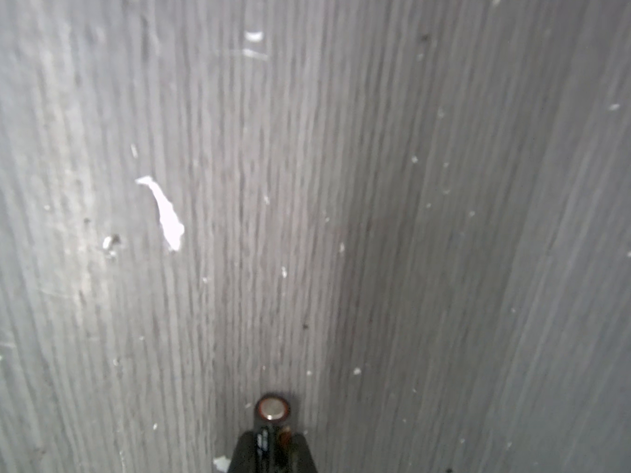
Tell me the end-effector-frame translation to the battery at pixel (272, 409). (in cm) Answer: right: 0.2 cm, up: 1.5 cm and forward: 0.1 cm
